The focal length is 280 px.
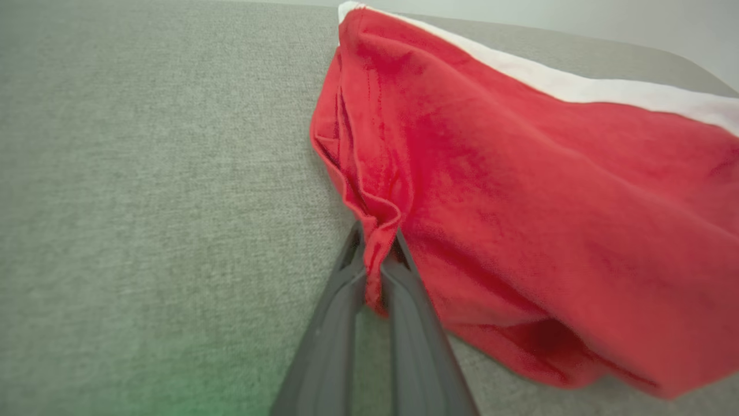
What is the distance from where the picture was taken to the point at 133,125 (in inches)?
4.27

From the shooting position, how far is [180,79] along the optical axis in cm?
12.8

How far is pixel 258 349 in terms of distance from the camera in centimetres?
7.6

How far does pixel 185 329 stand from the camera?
0.07 m

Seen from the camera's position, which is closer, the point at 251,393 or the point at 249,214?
the point at 251,393

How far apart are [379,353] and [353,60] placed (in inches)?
4.63

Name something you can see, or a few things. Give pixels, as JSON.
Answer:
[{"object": "garment", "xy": [520, 201]}]

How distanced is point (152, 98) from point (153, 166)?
0.04 metres

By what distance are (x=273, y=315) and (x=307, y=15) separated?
0.20m

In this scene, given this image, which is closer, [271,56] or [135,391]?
[135,391]

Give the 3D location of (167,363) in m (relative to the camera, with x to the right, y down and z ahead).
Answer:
(-0.052, 0.042, 0.070)

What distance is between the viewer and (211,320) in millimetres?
77

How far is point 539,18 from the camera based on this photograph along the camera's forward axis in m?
0.45

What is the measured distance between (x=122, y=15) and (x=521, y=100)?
0.23 m

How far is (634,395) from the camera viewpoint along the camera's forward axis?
3.47 inches

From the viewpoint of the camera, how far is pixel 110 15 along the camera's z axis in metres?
0.16

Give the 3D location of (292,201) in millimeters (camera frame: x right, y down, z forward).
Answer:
(-27, 1, 101)

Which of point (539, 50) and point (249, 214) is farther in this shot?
point (539, 50)
